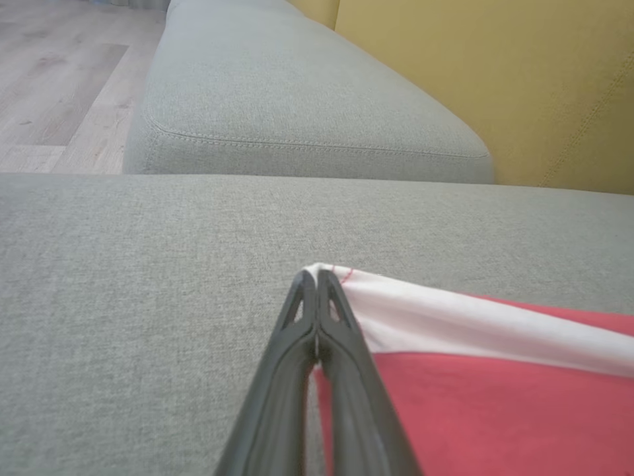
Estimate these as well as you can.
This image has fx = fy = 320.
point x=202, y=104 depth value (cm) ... 40.0
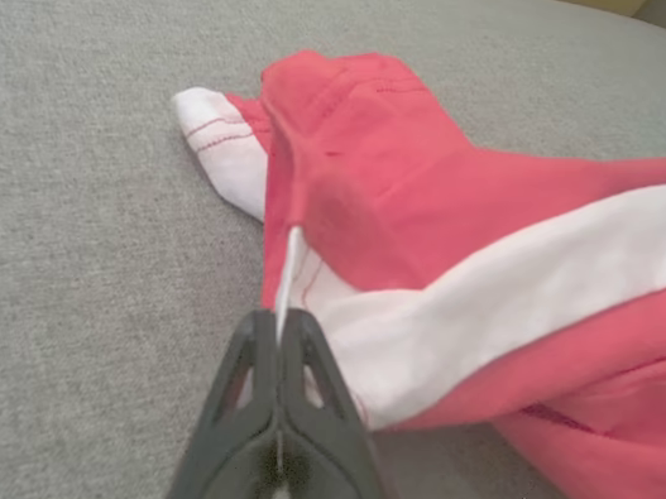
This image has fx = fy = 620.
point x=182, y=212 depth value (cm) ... 17.0
